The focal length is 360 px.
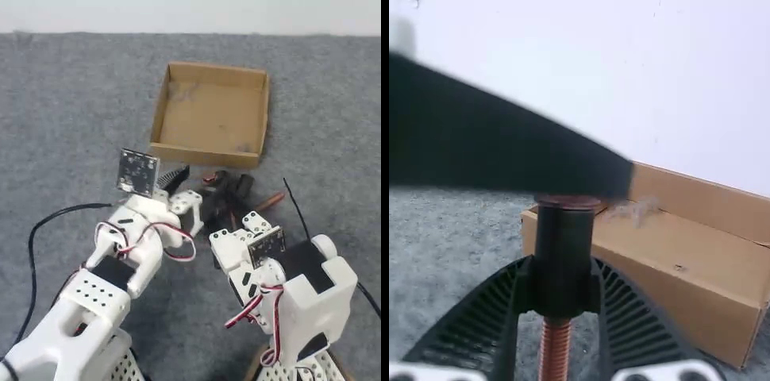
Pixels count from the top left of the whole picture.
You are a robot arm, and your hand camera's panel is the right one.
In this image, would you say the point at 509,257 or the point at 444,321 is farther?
the point at 509,257

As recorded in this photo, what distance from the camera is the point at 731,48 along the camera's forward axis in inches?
14.71

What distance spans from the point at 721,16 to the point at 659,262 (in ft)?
0.874

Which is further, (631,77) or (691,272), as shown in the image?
(631,77)

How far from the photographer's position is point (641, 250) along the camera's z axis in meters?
0.287

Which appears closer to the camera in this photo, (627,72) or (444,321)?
(444,321)

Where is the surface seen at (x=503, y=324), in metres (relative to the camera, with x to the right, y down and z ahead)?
(-0.019, 0.034, 0.091)

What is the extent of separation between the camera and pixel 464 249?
27.6cm

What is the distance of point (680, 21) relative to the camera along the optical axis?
389 mm

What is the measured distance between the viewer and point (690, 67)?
1.306ft

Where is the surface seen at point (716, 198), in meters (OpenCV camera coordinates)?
(0.119, 0.007, 0.310)

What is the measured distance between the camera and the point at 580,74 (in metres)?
0.464

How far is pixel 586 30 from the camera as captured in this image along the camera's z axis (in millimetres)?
441

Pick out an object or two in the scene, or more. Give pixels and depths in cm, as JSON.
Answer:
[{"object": "black sleeve", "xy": [561, 247], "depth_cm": 11.3}]

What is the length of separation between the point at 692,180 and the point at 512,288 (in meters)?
0.248

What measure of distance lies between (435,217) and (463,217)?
0.94 inches

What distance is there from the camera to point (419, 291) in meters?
0.234

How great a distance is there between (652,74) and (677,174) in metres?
0.151
